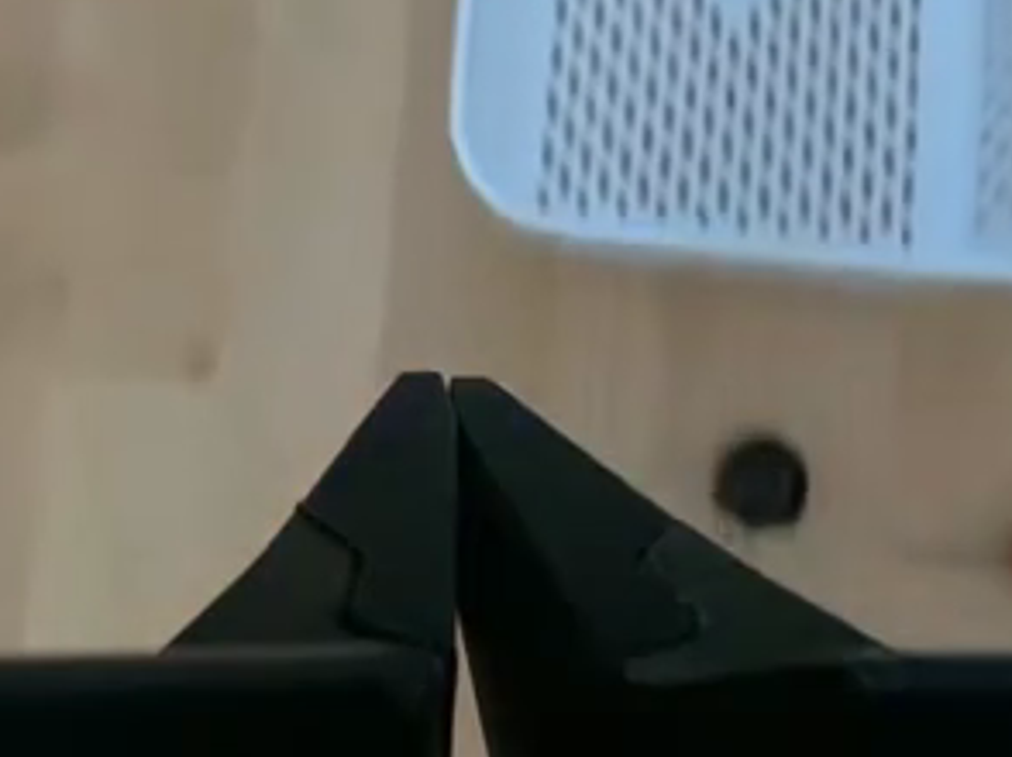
How wide must the gripper open to fit around the dark round berry located at x=765, y=469? Answer in metres. Return JSON.
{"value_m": 0.022}
What's the camera depth reading for the dark round berry located at x=765, y=469? Answer in metres. Return JSON.
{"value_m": 0.284}
